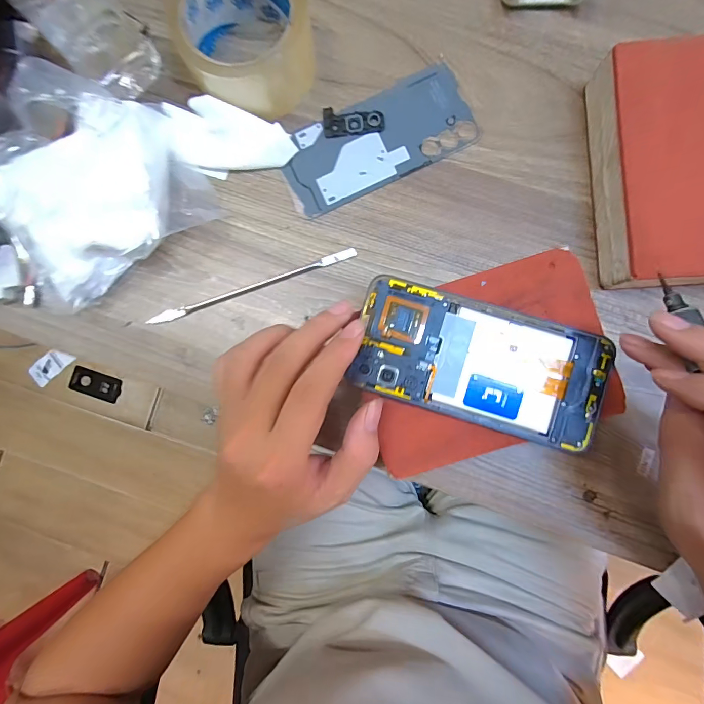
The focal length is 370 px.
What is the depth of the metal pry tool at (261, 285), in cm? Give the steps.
Edge pixels: (146, 324), (357, 252)
True size parallel to the image plane ~ 17.6 cm
Size in pixels = sqrt((357 - 146)**2 + (324 - 252)**2) = 223 px
Distance = focal length * true size / size in pixels = 370 * 17.6 / 223 = 29.2 cm
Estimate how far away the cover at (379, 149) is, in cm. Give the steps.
Edge pixels: (286, 179), (462, 97)
True size parallel to the image plane ~ 15.3 cm
Size in pixels = sqrt((462 - 286)**2 + (179 - 97)**2) = 194 px
Distance = focal length * true size / size in pixels = 370 * 15.3 / 194 = 29.2 cm
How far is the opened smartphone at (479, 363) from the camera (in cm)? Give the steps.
Edge pixels: (365, 331), (604, 399)
True size parallel to the image plane ~ 15.8 cm
Size in pixels = sqrt((604 - 365)**2 + (399 - 331)**2) = 248 px
Distance = focal length * true size / size in pixels = 370 * 15.8 / 248 = 23.6 cm
